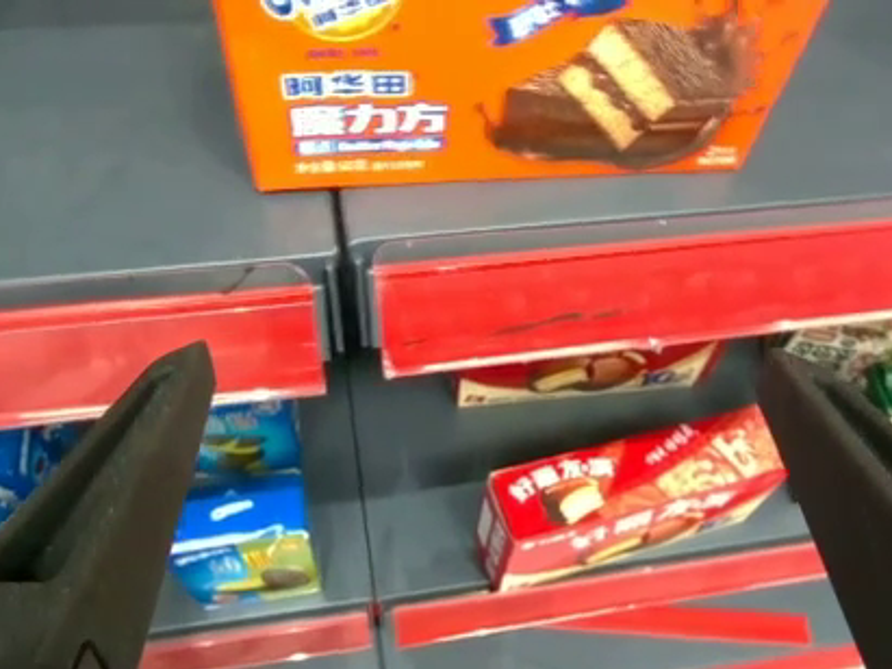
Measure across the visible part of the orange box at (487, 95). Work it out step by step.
Real size ≈ 18.4 cm
Endpoints: (235, 95), (775, 95)
Size in the image = 775 - 235 = 540 px
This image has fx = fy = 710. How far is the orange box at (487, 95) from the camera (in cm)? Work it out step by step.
Depth = focal length × real size / size in the image = 710 × 18.4 / 540 = 24.2 cm
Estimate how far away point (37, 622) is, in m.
0.071
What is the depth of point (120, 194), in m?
0.251
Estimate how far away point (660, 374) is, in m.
0.696
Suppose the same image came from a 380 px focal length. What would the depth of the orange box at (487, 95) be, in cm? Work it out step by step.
Depth = focal length × real size / size in the image = 380 × 18.4 / 540 = 12.9 cm
